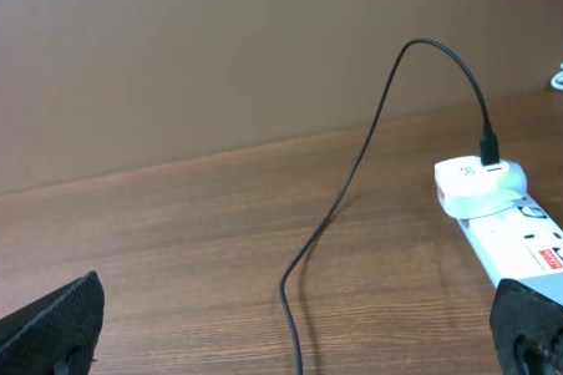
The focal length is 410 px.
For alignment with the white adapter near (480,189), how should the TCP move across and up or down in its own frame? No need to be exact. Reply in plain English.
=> Move the gripper 6 inches to the right and 4 inches down.
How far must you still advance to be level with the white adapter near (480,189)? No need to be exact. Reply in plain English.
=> 9 inches forward.
